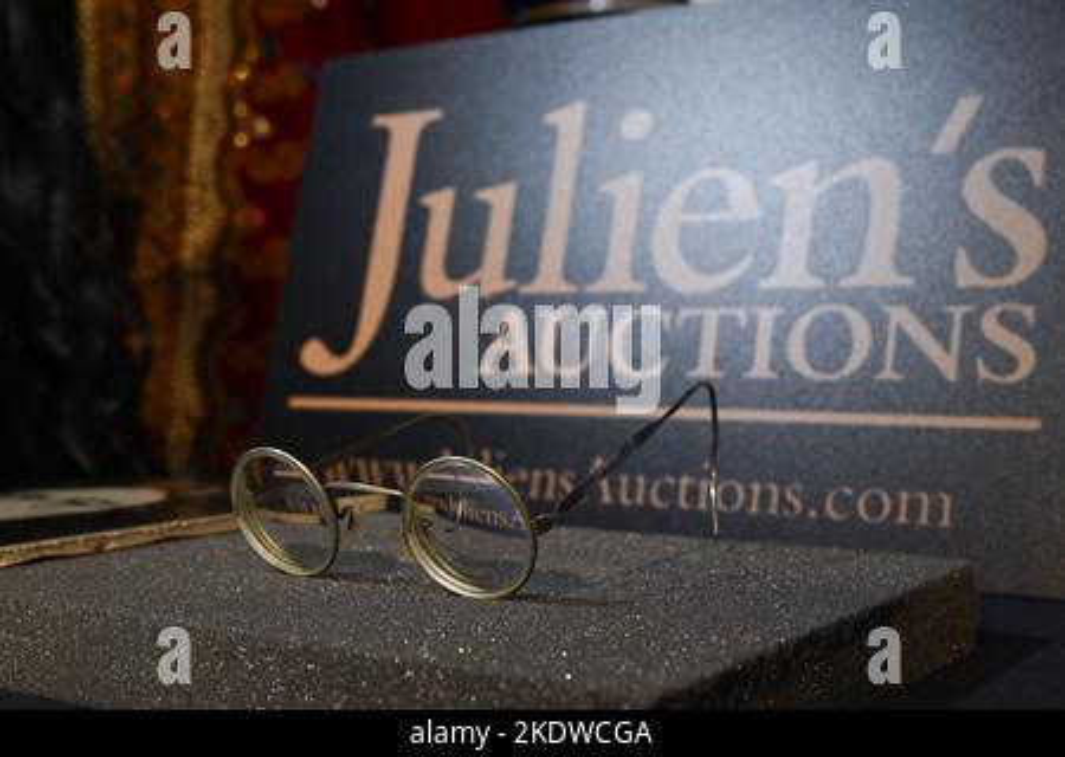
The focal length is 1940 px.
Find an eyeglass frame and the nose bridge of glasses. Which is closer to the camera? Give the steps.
Eyeglass frame: pixel (410, 509), depth ≈ 58.2 cm
Nose bridge of glasses: pixel (360, 497), depth ≈ 72.3 cm
Compare the depths: 58.2 < 72.3
Closer: eyeglass frame
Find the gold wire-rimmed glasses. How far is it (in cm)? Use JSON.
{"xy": [429, 505], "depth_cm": 58.6}
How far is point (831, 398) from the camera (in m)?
0.727
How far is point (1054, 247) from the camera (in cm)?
69.3
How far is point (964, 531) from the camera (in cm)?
69.2
